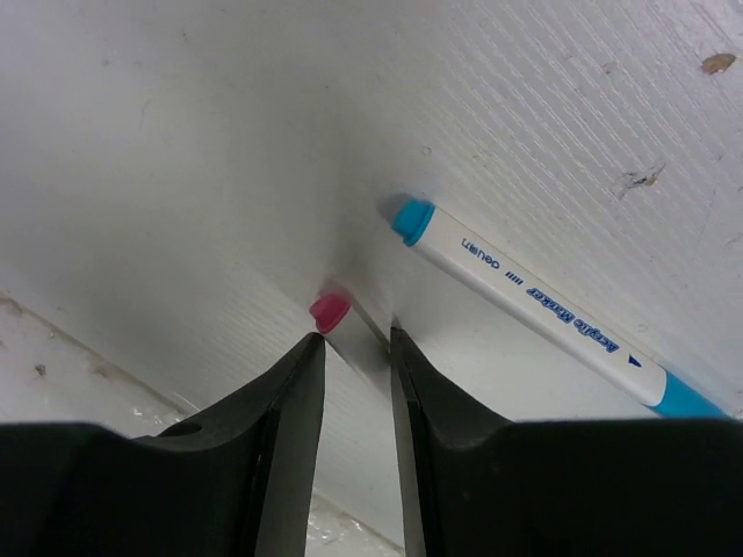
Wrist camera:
For the pink cap at (331, 308) to reach the blue cap at (411, 221), which vertical direction in the image does it need to move?

up

Is the measured width of the pink cap at (331, 308) above 3 centimeters? Write 1 for yes and 0 for no.

0

